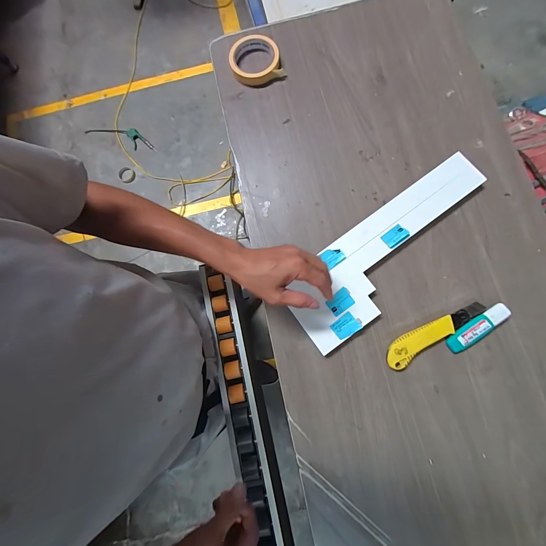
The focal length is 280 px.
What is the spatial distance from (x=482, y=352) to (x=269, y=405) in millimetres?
981

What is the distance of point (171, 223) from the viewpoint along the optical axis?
0.37 metres

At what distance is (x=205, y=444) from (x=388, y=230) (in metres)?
0.51

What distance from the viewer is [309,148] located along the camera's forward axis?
523 mm

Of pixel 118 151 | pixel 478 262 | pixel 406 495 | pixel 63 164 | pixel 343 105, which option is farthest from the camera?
pixel 118 151

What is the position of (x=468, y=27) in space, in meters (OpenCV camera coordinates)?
(1.082, -1.356, 1.504)

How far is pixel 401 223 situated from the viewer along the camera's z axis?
1.541ft

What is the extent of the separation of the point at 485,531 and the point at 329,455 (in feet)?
0.75

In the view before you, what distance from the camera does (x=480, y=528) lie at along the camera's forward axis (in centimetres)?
40.9

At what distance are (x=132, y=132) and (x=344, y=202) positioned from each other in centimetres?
156.6

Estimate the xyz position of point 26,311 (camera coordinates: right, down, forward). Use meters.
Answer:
(-0.172, 0.027, 0.200)

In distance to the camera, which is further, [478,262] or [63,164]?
[478,262]

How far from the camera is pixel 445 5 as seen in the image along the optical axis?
0.54m

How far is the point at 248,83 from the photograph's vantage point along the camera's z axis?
556 millimetres

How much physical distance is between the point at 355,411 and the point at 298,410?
8.8 cm

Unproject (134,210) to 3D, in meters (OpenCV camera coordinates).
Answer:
(-0.175, -0.080, 0.357)

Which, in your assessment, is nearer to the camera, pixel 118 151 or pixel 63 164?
pixel 63 164

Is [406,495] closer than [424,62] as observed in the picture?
Yes

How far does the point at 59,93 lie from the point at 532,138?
2.41m

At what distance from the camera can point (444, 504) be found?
417 mm

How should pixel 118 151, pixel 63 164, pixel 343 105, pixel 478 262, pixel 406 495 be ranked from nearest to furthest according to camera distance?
pixel 63 164 → pixel 406 495 → pixel 478 262 → pixel 343 105 → pixel 118 151

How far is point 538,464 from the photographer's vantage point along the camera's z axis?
41.0 cm

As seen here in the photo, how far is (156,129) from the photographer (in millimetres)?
1583
